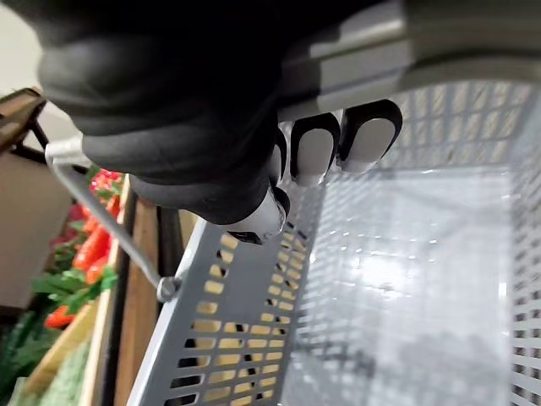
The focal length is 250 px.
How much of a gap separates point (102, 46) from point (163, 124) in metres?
0.014

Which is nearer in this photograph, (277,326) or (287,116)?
(287,116)

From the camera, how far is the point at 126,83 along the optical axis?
0.042 meters

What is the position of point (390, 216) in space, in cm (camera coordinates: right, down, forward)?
(14.9, 0.5, 30.1)

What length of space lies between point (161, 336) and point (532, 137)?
1.119 feet

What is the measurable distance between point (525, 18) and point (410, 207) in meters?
0.276

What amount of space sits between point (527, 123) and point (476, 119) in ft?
0.126

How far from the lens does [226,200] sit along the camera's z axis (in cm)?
7.1

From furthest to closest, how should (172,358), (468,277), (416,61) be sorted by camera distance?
1. (468,277)
2. (172,358)
3. (416,61)

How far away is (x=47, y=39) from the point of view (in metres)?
0.040

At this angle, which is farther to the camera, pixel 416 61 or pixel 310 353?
pixel 310 353

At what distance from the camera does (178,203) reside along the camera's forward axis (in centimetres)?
7.1

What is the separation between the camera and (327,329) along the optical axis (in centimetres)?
28.7

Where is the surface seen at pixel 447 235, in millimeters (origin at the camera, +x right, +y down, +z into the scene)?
(190, 24, 263)

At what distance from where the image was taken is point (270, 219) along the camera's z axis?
0.320 feet

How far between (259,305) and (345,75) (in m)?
0.245

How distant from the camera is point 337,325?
11.12 inches

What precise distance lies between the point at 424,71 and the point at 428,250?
26.3 cm

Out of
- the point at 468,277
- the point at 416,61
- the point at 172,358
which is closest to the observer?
the point at 416,61

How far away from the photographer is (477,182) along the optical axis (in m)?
0.265

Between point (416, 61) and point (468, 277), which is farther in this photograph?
point (468, 277)

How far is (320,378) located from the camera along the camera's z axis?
27.3cm

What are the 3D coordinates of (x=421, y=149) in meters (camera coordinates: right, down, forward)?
(0.175, -0.070, 0.284)
